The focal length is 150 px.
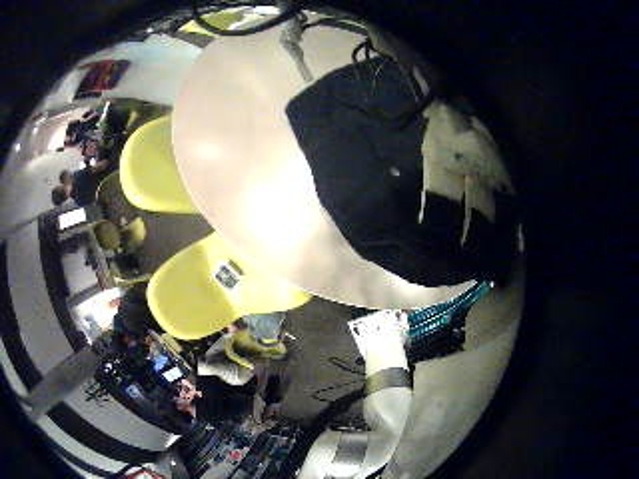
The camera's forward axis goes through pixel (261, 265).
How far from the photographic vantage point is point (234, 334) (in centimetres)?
138.8

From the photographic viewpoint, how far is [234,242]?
31.3 centimetres

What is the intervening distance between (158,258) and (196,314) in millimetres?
2080

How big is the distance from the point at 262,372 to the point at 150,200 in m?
1.31

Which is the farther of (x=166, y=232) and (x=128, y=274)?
(x=128, y=274)

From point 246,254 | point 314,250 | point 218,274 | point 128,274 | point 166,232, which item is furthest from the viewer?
point 128,274

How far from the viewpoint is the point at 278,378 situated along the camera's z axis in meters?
1.24

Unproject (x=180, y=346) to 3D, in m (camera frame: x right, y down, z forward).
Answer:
(-1.163, 1.187, 1.873)

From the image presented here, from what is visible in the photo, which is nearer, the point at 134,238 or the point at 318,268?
the point at 318,268

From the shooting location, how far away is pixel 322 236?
228 millimetres

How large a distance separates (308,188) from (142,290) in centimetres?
159.3

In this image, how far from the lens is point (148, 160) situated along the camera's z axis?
1.218 feet

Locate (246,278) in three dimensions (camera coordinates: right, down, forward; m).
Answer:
(-0.068, 0.065, 0.755)

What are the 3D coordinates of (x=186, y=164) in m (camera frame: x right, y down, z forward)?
(-0.179, -0.247, 0.298)

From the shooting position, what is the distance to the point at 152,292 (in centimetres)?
59.9

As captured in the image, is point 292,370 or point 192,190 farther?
point 292,370

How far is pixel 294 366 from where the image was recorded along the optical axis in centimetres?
155.2

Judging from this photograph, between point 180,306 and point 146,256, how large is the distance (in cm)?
254.7

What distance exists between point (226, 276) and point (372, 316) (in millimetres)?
677

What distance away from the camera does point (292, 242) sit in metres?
0.26

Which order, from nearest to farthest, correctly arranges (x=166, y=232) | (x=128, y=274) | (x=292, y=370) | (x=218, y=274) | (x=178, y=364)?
1. (x=218, y=274)
2. (x=178, y=364)
3. (x=292, y=370)
4. (x=166, y=232)
5. (x=128, y=274)

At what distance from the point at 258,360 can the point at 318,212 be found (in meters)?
1.60

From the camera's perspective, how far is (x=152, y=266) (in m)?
2.46
